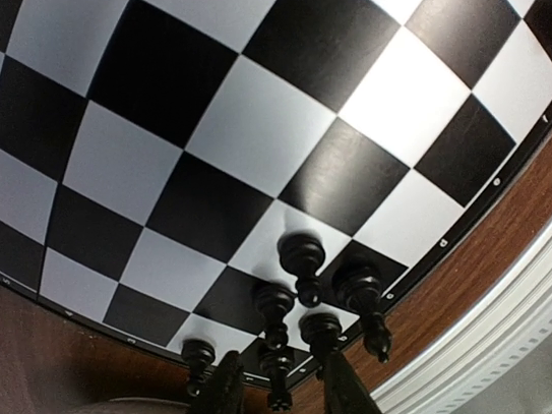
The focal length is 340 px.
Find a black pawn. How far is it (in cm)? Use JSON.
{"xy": [300, 250], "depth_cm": 11.1}
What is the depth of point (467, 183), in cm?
10.9
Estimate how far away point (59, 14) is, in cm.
7.1
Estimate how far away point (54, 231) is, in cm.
10.5
